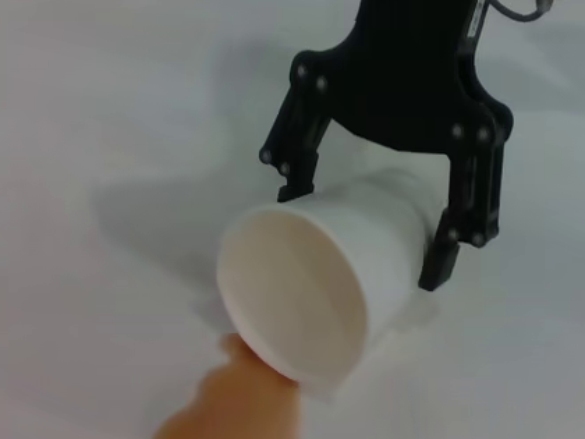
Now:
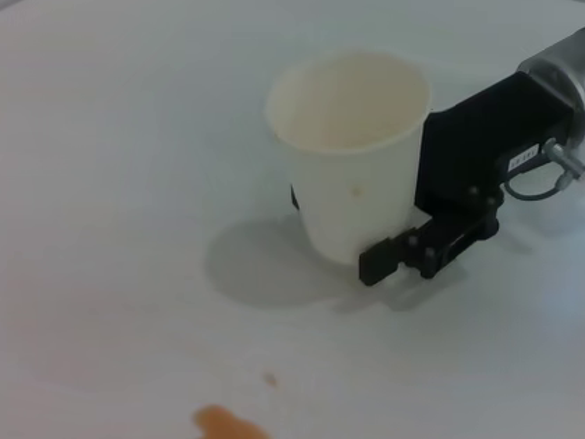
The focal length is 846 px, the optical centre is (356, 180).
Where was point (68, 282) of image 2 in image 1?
[84, 207]
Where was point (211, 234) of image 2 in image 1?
[226, 160]
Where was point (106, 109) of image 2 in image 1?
[114, 27]
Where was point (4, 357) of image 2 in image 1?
[22, 282]
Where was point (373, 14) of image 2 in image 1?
out of view
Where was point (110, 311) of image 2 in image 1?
[127, 237]
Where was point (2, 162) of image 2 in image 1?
[9, 81]
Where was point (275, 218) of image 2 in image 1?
hidden
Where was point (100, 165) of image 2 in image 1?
[111, 86]
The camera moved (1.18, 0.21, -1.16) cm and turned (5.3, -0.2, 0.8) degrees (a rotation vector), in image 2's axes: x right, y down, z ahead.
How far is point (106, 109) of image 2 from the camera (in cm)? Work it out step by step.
Same point in image 1: (114, 27)
Lens distortion: small
With the camera's turn undone = (114, 27) rotated by (-5.3, 0.2, -0.8) degrees = (119, 110)
Shift in x = 119 - 106 = 13 px
Pixels from centre = 119 - 356 = -237 px
Depth = (focal length · move right - pixels from centre · move ahead) / shift = (846 · 1.18 - (-237) · (-1.16)) / 13 = (998.28 - 274.92) / 13 = 723.36 / 13 = 55.6 cm
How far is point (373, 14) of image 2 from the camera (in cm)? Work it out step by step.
Same point in image 1: out of view, so can't triangulate
Estimated depth ≈ 75.9 cm
